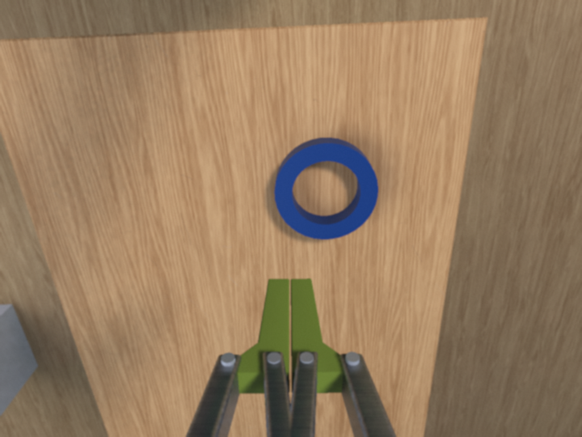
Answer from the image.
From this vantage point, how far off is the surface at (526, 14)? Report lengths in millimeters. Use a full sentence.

The depth of the surface at (526, 14) is 1108 mm.

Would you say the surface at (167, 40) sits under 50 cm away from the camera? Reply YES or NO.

YES

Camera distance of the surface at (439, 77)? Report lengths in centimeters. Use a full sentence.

Measured from the camera, the surface at (439, 77) is 41.7 cm away.

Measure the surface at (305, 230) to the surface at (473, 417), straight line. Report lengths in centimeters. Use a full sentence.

The surface at (473, 417) lies at a distance from the surface at (305, 230) of about 178.5 cm.

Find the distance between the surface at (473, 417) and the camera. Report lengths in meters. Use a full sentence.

From the lens, the surface at (473, 417) is about 1.803 m away.

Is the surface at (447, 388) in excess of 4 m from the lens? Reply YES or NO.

NO

